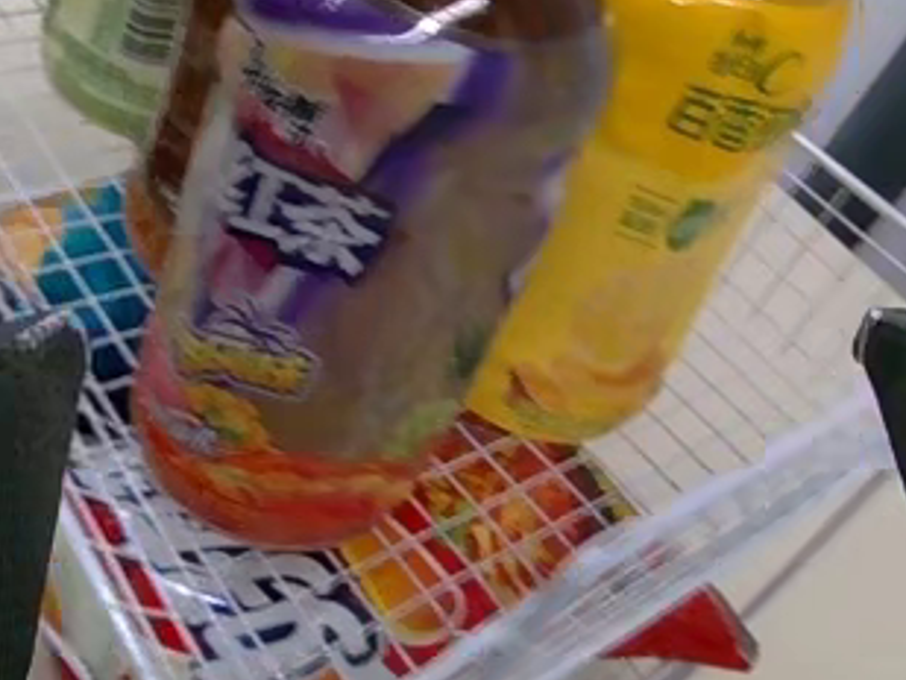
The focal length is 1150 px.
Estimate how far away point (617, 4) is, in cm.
20.5
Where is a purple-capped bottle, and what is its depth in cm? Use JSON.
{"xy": [411, 45], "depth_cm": 16.1}
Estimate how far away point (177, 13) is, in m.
0.284
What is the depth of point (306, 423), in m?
0.205
